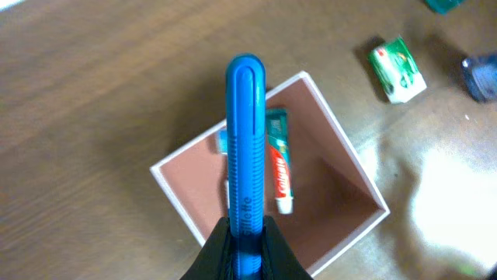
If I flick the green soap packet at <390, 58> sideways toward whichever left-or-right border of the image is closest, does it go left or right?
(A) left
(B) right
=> (B) right
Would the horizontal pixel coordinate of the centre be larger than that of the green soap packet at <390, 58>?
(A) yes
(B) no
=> (B) no
